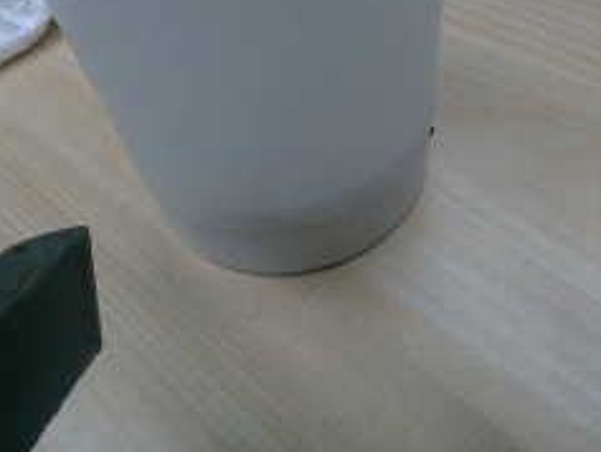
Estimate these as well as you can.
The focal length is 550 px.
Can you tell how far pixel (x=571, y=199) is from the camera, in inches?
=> 6.0 in or so.
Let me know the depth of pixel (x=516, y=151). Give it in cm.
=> 16.5 cm or so.
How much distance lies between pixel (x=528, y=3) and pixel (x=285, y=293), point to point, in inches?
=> Just about 5.8 in.
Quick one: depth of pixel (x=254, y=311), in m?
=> Roughly 0.145 m from the viewpoint.
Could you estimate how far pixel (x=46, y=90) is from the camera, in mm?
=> Maybe 206 mm.
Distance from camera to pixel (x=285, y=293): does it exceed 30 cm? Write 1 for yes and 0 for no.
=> 0
